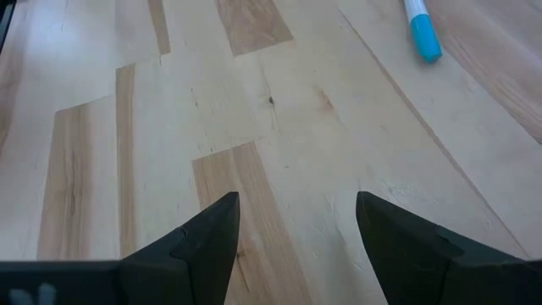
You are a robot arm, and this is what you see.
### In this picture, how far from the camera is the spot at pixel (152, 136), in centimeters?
17.1 centimeters

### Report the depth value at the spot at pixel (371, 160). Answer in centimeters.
14.8 centimeters

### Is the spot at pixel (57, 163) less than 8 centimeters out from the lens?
no

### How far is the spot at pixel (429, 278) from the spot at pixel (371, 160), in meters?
0.089 meters

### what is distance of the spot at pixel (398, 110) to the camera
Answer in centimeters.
16.2 centimeters

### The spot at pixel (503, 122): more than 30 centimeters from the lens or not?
no

